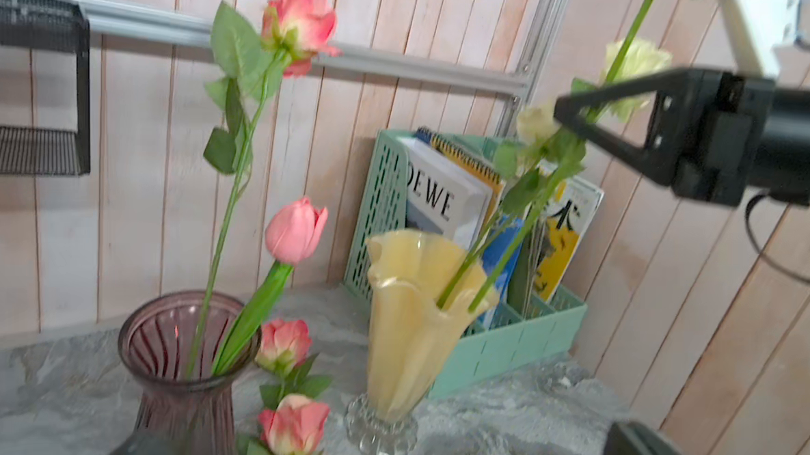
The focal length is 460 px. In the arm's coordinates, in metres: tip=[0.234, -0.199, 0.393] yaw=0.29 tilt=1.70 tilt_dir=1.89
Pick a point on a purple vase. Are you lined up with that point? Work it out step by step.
Purple vase: pixel (187, 412)
Where the gripper would land, going straight down: below the picture
Error right in the picture ≈ -0.099 m
Error up in the picture ≈ 0.179 m
Picture right, in the arm's axes = (cos(yaw), sin(yaw)) = (cos(0.29), sin(0.29)) = (0.958, 0.286)
Picture up, in the arm's axes = (-sin(yaw), cos(yaw)) = (-0.286, 0.958)
Move = error right · picture right + error up · picture up = -0.099 · (0.958, 0.286) + 0.179 · (-0.286, 0.958) = (-0.146, 0.143) m
New position = tip + move = (0.234, -0.199) + (-0.146, 0.143) = (0.088, -0.056) m
Distance to move = √((-0.146)² + 0.143²) = 0.204 m
Lined up (within 0.02 m)? 0.204 ≥ 0.02, so no
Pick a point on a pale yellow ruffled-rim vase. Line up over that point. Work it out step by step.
Pale yellow ruffled-rim vase: pixel (415, 333)
Where the gripper would land, going straight down: below the picture
Error right in the picture ≈ 0.069 m
Error up in the picture ≈ 0.305 m
Picture right, in the arm's axes = (cos(yaw), sin(yaw)) = (cos(0.29), sin(0.29)) = (0.958, 0.286)
Picture up, in the arm's axes = (-sin(yaw), cos(yaw)) = (-0.286, 0.958)
Move = error right · picture right + error up · picture up = 0.069 · (0.958, 0.286) + 0.305 · (-0.286, 0.958) = (-0.021, 0.312) m
New position = tip + move = (0.234, -0.199) + (-0.021, 0.312) = (0.213, 0.113) m
Distance to move = √((-0.021)² + 0.312²) = 0.313 m
Lined up to begin with (within 0.02 m)? 0.313 ≥ 0.02, so no
